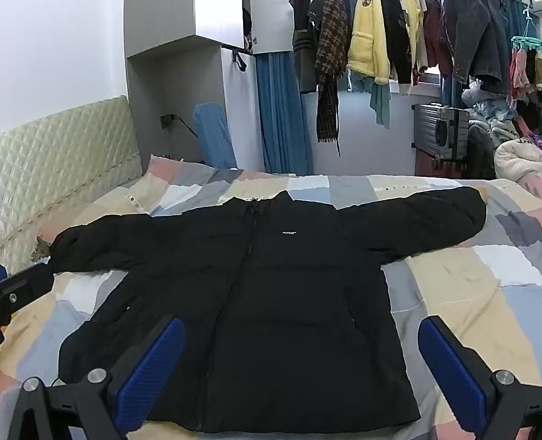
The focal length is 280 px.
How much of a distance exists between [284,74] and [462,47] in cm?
147.2

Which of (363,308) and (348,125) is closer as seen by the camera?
(363,308)

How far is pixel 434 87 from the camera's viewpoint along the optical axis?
77.40 inches

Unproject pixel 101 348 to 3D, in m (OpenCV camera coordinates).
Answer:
(-0.301, 0.213, 0.376)

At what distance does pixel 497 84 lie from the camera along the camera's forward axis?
112.1 centimetres

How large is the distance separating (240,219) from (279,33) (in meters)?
1.974

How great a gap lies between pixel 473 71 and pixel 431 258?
4.751ft

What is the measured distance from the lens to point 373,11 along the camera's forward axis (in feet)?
3.597

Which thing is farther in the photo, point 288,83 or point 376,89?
point 288,83

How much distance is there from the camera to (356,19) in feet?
3.808

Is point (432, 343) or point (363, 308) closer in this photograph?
point (432, 343)

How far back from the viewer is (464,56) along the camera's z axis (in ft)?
3.718

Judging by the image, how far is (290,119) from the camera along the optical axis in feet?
7.709

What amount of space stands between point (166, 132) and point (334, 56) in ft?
3.888

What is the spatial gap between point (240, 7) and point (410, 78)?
4.446 feet

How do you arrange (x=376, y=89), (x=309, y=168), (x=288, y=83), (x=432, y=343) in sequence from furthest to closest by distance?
(x=309, y=168), (x=288, y=83), (x=376, y=89), (x=432, y=343)

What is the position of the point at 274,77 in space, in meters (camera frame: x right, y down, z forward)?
(0.003, -1.241, 2.190)

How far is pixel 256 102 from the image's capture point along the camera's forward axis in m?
2.224

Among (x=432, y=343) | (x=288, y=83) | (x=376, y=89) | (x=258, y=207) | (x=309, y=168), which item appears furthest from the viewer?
(x=309, y=168)

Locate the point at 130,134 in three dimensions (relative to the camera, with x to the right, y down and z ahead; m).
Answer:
(-0.794, -0.484, 1.364)

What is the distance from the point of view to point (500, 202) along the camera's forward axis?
0.768 m

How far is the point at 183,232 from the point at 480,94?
2222 mm

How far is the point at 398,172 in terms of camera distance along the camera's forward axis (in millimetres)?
2465
